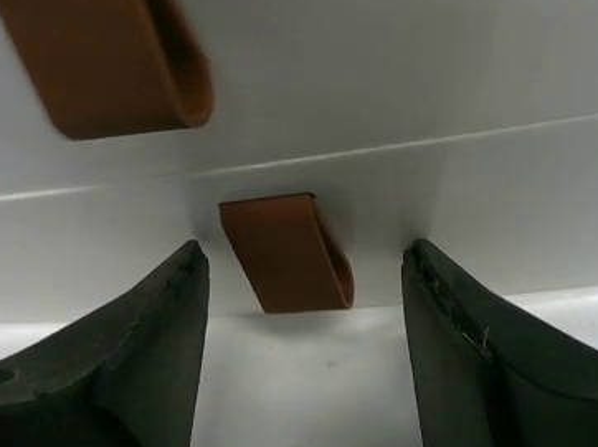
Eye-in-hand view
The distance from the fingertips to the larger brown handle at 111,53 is 0.073 meters.
